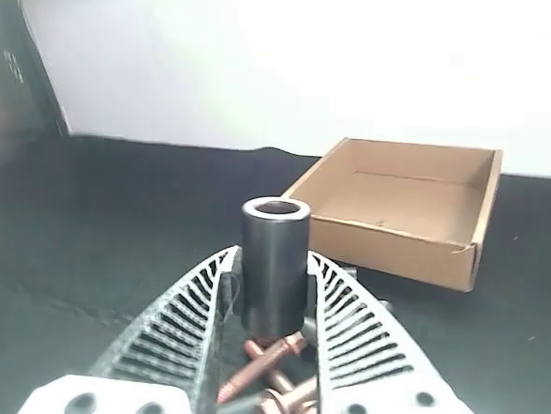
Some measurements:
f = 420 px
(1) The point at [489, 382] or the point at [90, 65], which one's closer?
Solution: The point at [489, 382].
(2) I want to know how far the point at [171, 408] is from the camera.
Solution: Approximately 72 mm.
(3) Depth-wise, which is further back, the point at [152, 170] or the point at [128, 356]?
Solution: The point at [152, 170].
